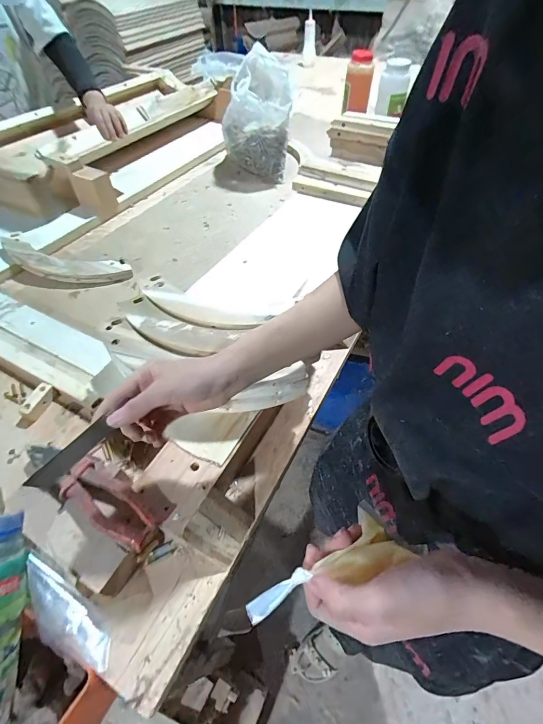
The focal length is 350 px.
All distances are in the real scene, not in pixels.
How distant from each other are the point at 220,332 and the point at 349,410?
2.701 feet

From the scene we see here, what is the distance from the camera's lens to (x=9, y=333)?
576 millimetres

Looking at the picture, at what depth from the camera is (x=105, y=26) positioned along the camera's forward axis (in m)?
1.643

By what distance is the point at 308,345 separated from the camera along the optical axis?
1.172ft

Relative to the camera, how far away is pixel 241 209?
0.888 metres

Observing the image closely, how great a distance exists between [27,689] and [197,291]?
52.6 cm

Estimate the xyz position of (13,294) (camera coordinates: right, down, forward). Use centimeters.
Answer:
(-50.8, -13.2, 68.2)

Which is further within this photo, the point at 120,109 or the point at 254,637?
the point at 120,109

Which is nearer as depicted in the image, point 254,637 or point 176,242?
point 176,242

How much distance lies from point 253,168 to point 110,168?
39.5 centimetres

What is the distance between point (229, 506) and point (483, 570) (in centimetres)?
26.3

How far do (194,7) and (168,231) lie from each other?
2152mm

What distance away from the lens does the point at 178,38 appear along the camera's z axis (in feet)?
6.302

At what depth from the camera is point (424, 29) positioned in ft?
6.542

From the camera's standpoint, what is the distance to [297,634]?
981mm

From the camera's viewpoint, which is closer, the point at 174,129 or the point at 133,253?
the point at 133,253

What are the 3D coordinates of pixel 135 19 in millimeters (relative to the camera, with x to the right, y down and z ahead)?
(-639, -1613, 1633)

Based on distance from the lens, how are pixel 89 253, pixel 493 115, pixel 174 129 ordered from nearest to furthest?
pixel 493 115 < pixel 89 253 < pixel 174 129

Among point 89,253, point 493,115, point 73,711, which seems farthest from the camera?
point 89,253

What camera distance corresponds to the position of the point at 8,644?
0.328 metres

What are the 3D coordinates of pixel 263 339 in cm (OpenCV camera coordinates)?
(-0.7, -2.2, 33.3)

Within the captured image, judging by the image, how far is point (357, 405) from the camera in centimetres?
117.0

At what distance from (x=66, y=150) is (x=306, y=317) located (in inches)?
35.12
